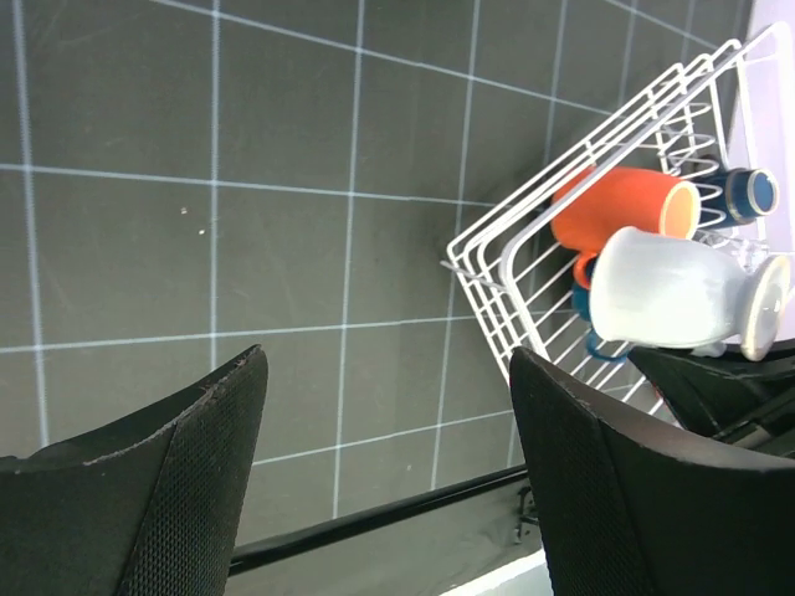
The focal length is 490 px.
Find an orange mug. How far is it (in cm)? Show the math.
Pixel: (647, 199)
Opposite edges: (564, 246), (690, 184)
Apparent span = sqrt((690 - 564)^2 + (246 - 184)^2) = 140 px
True span: about 11.8 cm
Distance = focal length * true span / apparent span = 490 * 11.8 / 140 = 41.3 cm
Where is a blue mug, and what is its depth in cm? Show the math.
Pixel: (747, 198)
Opposite edges: (733, 170), (741, 224)
Apparent span = sqrt((741 - 733)^2 + (224 - 170)^2) = 55 px
True span: about 6.2 cm
Distance = focal length * true span / apparent span = 490 * 6.2 / 55 = 55.2 cm
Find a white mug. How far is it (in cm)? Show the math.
Pixel: (663, 292)
Opposite edges: (678, 348), (698, 243)
Apparent span = sqrt((698 - 678)^2 + (348 - 243)^2) = 107 px
True span: about 6.7 cm
Distance = focal length * true span / apparent span = 490 * 6.7 / 107 = 30.7 cm
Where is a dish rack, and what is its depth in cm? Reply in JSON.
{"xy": [652, 124], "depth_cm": 40.2}
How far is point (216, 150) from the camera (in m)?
0.332
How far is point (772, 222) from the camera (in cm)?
66.6
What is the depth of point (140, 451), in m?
0.076
